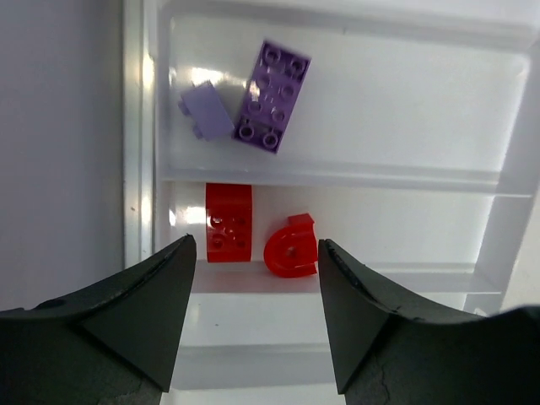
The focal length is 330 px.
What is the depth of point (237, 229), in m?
0.229
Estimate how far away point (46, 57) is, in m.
0.158
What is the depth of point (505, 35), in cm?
23.3
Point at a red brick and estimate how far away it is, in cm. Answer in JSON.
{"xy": [229, 234], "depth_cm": 22.9}
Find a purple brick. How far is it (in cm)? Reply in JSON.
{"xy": [272, 95], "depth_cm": 20.4}
